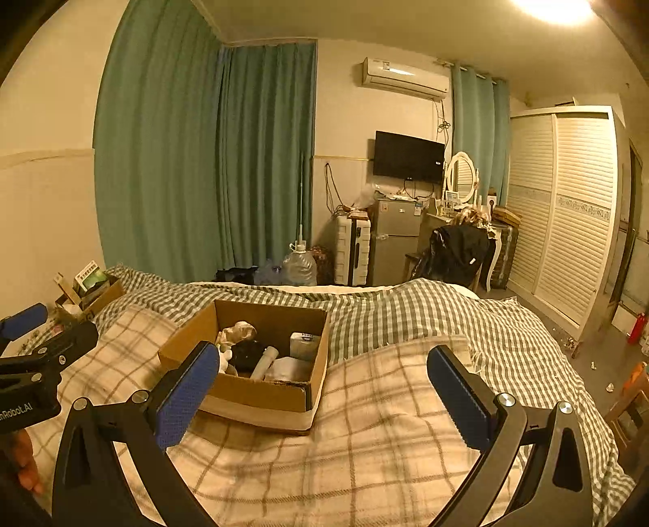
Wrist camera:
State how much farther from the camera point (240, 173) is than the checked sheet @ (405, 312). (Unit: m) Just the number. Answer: 1.73
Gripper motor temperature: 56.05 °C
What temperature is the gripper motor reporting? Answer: The gripper motor is reporting 56.05 °C.
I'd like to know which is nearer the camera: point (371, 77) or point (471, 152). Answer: point (371, 77)
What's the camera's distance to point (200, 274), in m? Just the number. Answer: 1.91
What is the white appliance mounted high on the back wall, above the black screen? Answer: An air conditioner
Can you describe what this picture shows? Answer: A bedroom seen from above a bed with checked bedding, where an open box of items sits in front of black gripper jaws with blue pads, with green curtains, a wall-mounted screen and a white wardrobe in the background.
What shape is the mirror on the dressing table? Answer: Oval
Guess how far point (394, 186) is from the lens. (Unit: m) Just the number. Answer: 2.26
